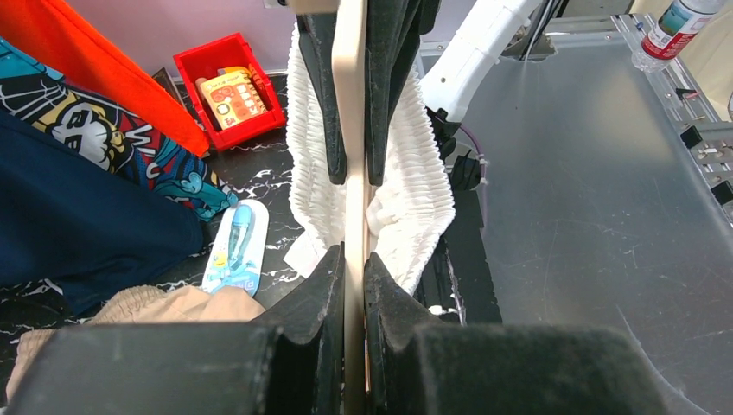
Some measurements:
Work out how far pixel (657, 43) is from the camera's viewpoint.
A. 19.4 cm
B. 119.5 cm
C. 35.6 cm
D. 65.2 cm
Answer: D. 65.2 cm
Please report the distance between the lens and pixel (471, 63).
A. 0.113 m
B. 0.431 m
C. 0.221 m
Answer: B. 0.431 m
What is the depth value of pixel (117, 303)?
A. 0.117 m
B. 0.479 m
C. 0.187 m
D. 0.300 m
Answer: B. 0.479 m
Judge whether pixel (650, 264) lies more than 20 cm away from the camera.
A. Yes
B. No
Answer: A. Yes
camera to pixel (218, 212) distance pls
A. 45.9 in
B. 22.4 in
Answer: B. 22.4 in
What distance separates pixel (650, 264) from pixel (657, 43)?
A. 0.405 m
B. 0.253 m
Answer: A. 0.405 m
